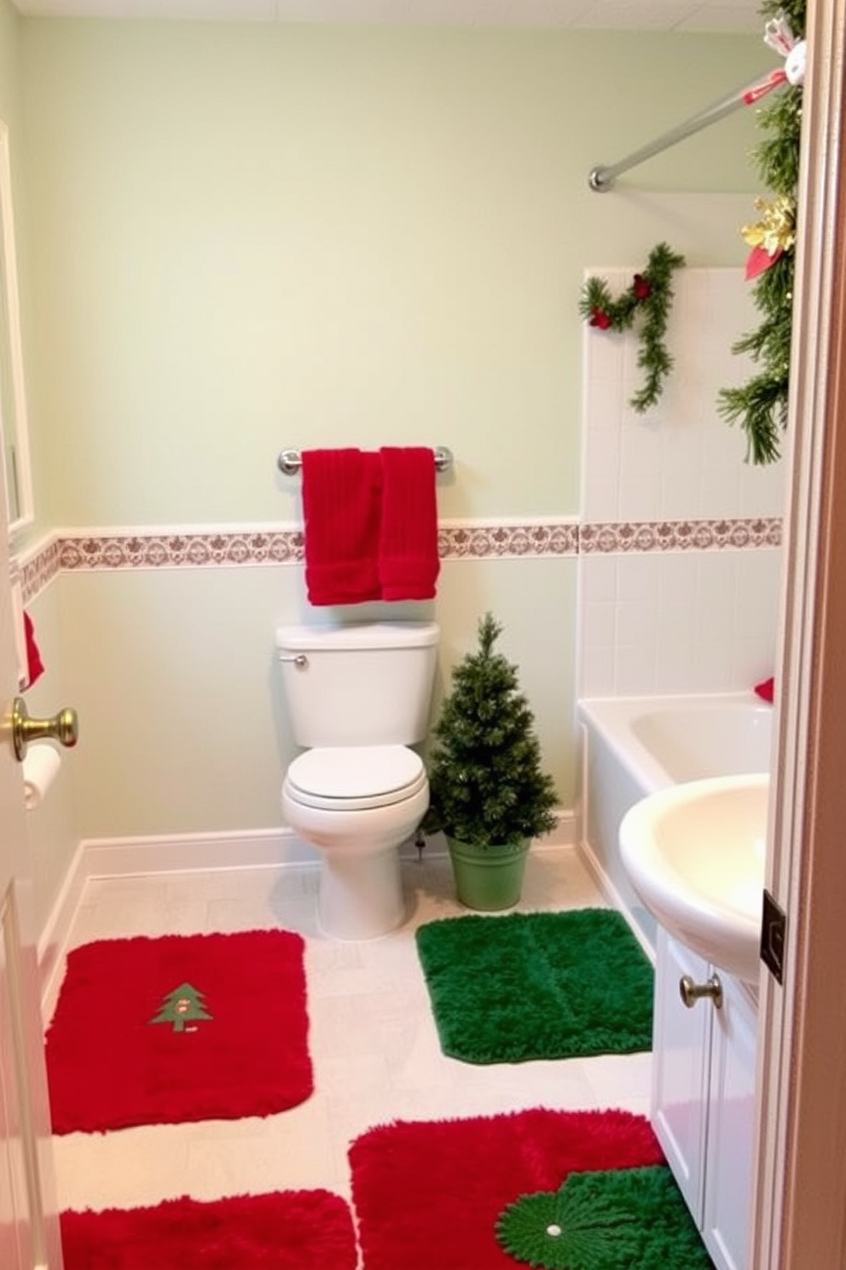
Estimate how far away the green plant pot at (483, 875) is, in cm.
314.8
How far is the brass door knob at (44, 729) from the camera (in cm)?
133.1
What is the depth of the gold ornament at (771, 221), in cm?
133.0
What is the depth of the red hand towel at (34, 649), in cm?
232.0
